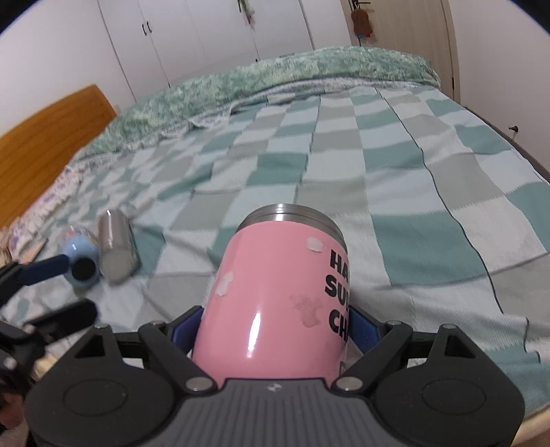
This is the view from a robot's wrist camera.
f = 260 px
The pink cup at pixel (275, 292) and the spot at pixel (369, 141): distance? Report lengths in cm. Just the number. 44.4
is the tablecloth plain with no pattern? No, it has a check pattern.
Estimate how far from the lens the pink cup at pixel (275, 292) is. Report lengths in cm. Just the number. 10.0
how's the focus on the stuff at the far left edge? blurry, out of focus
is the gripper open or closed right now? closed around a pink item
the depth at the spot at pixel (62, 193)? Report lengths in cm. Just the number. 89.0
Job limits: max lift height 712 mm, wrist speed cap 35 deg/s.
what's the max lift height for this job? 712 mm
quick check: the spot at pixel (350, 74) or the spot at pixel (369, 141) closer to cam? spot at pixel (369, 141)
